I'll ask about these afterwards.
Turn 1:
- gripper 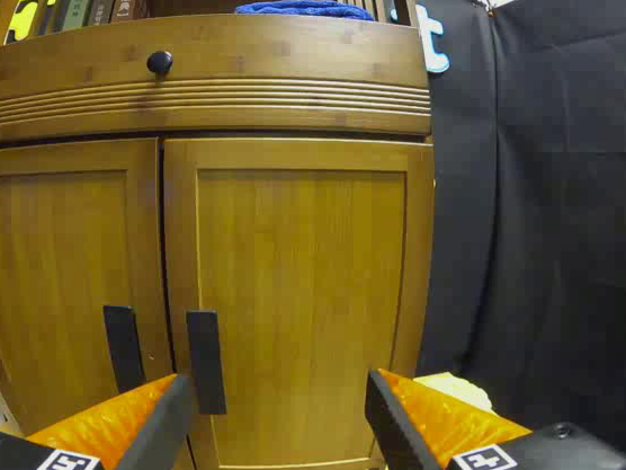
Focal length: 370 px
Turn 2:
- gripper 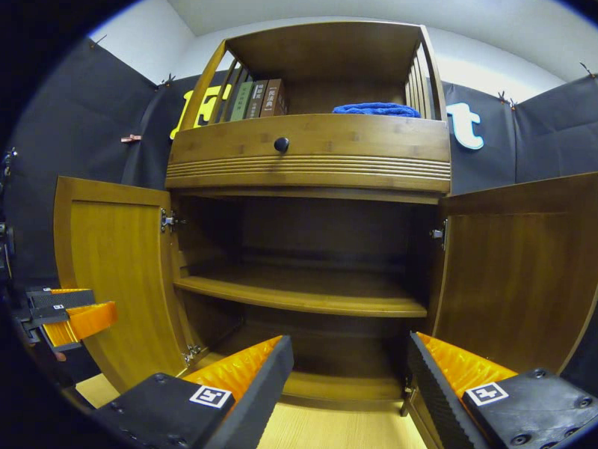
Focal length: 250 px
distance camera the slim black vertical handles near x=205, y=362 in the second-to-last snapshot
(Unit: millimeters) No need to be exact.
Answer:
approximately 337 millimetres
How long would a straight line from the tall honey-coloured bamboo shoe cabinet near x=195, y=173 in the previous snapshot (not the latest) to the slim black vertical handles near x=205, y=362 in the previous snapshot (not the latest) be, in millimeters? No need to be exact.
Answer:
approximately 216 millimetres
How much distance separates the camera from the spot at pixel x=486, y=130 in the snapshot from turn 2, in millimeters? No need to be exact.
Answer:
approximately 781 millimetres
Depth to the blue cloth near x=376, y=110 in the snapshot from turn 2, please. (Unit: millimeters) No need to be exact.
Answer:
approximately 434 millimetres
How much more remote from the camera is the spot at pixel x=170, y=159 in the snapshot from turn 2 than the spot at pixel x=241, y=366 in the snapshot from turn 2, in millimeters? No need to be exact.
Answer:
approximately 362 millimetres
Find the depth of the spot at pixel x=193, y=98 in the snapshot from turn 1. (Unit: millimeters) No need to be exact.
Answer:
approximately 316 millimetres
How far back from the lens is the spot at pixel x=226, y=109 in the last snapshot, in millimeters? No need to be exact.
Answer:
approximately 676 millimetres
